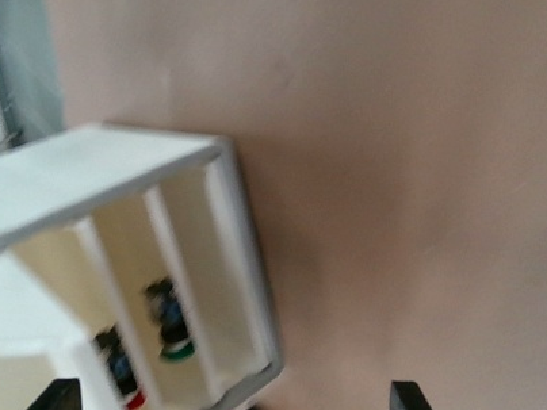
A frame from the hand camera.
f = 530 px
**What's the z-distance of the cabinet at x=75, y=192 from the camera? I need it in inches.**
Estimated at 17.2 inches.

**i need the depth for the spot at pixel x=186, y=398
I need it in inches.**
The spot at pixel x=186, y=398 sits about 21.8 inches away.

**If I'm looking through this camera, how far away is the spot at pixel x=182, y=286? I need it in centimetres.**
Estimated at 50.2 centimetres.

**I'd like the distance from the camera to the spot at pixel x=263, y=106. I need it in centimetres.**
About 45.0 centimetres from the camera.

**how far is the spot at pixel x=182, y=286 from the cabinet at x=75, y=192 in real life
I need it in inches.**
About 5.3 inches apart.

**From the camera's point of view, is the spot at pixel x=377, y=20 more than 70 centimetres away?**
nope

